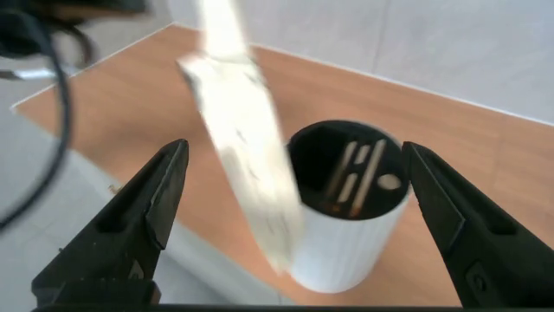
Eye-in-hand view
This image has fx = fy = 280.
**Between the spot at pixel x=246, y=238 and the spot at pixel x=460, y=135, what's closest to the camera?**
That would be the spot at pixel x=246, y=238.

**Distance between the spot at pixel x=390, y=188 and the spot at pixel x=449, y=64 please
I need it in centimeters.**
Estimated: 49.1 cm.

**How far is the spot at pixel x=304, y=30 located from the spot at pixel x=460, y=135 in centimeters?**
approx 47.7 cm

